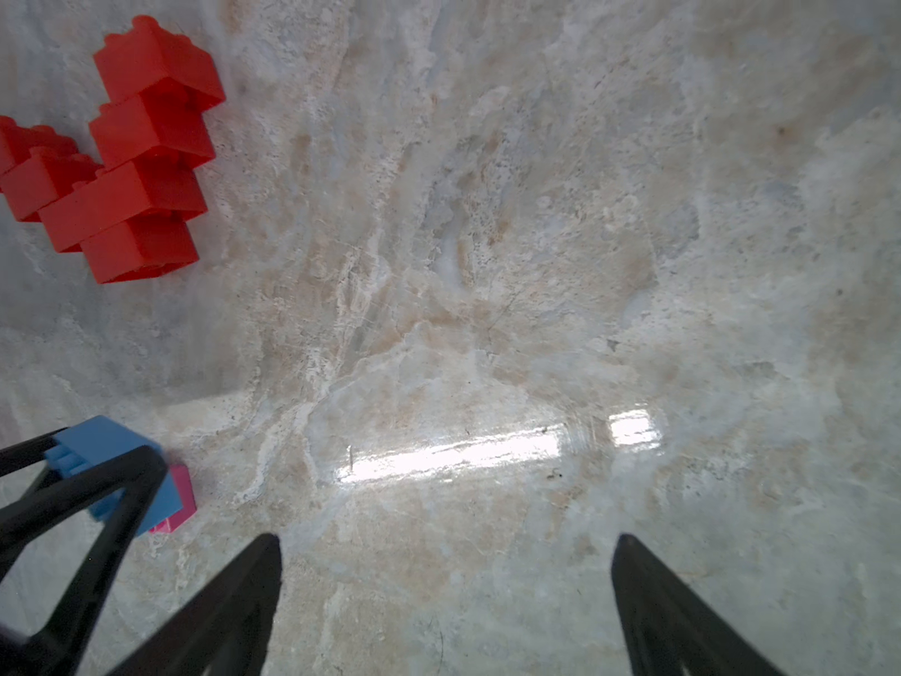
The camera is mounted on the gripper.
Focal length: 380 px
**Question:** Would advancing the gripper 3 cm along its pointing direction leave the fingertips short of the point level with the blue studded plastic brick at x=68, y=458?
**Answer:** yes

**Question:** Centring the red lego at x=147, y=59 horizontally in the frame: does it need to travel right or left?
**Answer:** right

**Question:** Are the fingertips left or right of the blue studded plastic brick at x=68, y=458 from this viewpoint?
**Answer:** right

